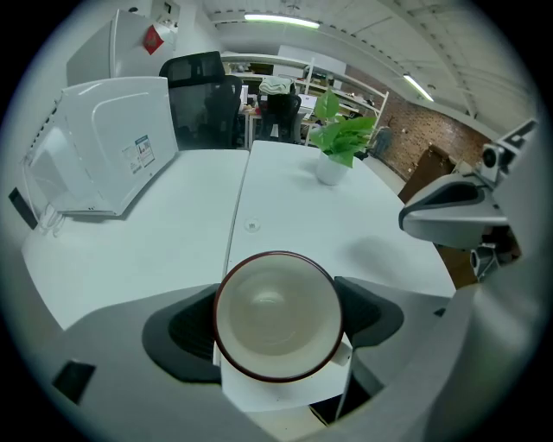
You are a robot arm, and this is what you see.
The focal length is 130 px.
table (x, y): (173,250)
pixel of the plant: (341,143)
